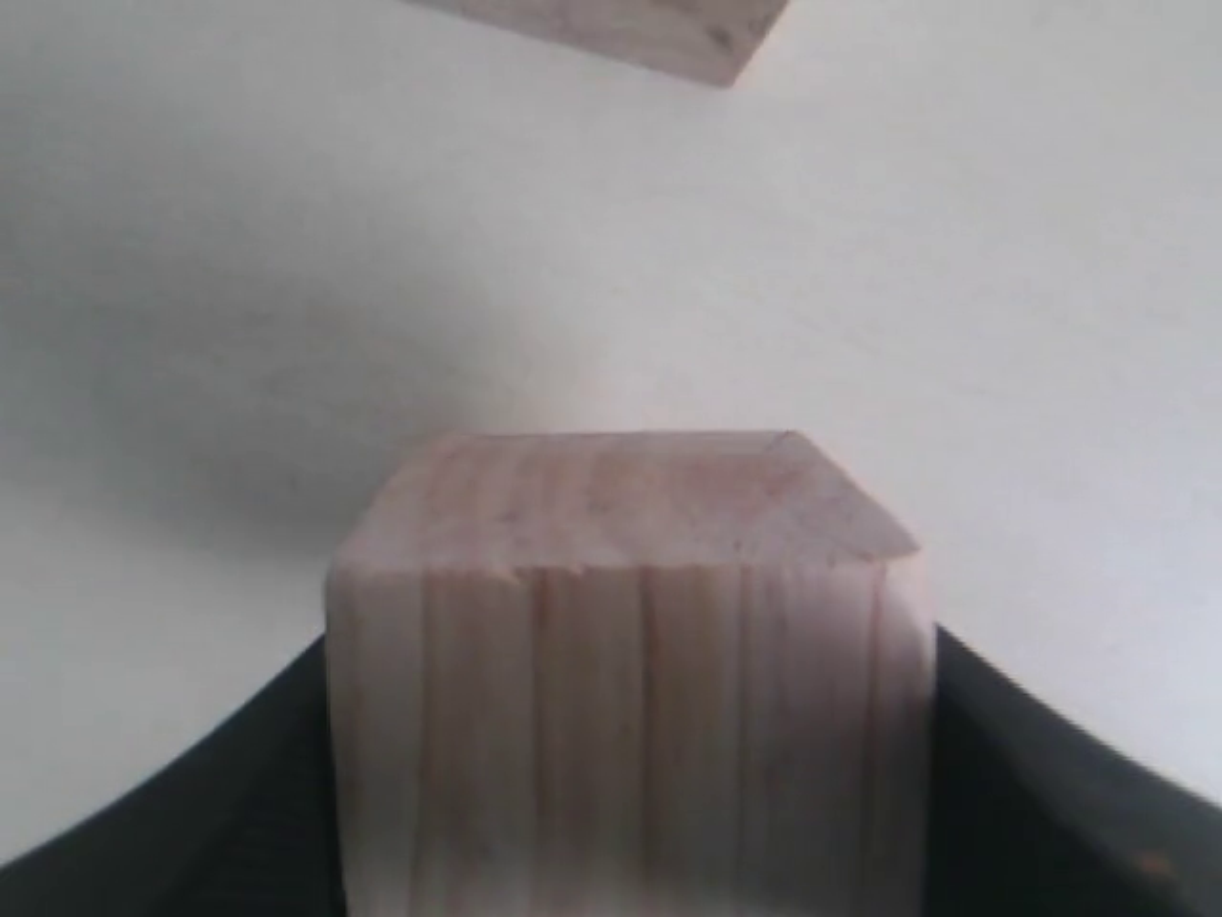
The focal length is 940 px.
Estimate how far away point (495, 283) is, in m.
0.184
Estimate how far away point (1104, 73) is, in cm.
17.9
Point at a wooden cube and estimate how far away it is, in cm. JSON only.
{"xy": [631, 663], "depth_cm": 8.8}
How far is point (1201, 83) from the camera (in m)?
0.180
